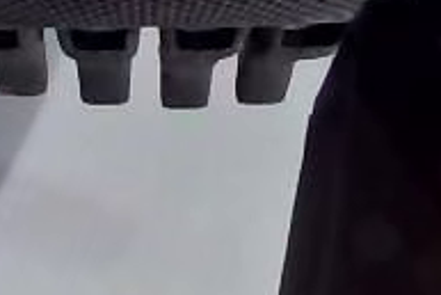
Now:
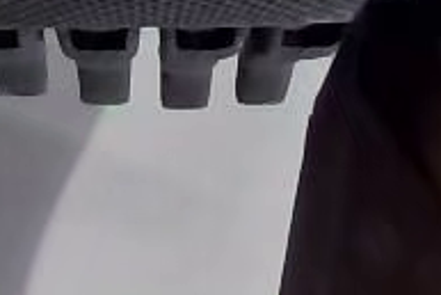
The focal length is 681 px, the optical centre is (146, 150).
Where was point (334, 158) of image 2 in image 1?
on the gripper
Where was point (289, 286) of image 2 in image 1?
on the gripper
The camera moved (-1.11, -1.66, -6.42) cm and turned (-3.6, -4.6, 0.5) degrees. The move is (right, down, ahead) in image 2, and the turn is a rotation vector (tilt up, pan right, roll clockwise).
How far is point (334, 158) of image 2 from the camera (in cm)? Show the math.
Match in image 1: it moves with the camera, so can't triangulate
Estimated depth ~ 6.4 cm
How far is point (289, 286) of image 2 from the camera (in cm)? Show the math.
Match in image 1: it moves with the camera, so can't triangulate
Estimated depth ~ 7.1 cm
